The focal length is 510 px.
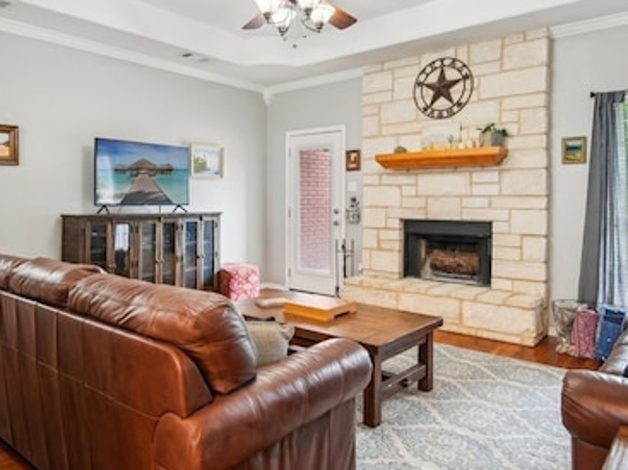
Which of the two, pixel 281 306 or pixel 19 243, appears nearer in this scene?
pixel 281 306

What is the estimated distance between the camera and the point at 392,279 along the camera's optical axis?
5722 mm

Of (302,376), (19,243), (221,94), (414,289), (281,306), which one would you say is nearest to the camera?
(302,376)

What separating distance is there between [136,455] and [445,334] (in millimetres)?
3699

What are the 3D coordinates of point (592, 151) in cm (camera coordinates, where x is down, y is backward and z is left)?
(-73, -454, -238)

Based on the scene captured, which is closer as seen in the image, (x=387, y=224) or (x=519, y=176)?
(x=519, y=176)

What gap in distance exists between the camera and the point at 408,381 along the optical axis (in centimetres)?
337

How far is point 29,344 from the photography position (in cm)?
213

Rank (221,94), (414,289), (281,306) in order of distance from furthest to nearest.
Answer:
1. (221,94)
2. (414,289)
3. (281,306)

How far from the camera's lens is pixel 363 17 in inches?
201

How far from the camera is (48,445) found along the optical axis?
2.15m

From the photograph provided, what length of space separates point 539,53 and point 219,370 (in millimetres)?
4389

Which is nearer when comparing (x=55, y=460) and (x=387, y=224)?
(x=55, y=460)

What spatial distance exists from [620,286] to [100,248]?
4541mm

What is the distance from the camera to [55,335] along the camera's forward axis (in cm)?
196

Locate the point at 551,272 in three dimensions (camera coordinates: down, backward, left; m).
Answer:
(0.33, -4.90, -2.16)

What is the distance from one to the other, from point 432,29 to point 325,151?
213cm

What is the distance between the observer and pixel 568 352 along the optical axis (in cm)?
439

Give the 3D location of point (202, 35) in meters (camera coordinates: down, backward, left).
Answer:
(-2.12, -5.20, 1.18)

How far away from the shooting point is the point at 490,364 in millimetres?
4034

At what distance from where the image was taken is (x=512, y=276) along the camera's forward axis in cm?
502

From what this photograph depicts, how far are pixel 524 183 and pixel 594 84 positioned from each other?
1.02m

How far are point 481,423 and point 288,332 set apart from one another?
148 cm
